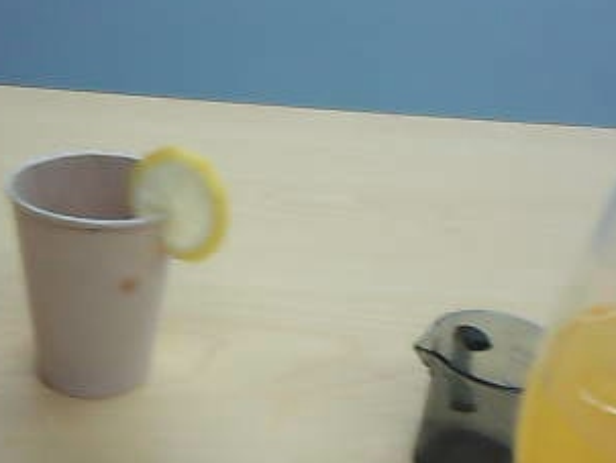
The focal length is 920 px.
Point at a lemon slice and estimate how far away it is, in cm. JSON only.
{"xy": [176, 186], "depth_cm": 37.1}
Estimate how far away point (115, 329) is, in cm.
39.7
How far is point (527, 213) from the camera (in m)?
0.649
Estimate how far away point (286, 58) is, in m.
0.780
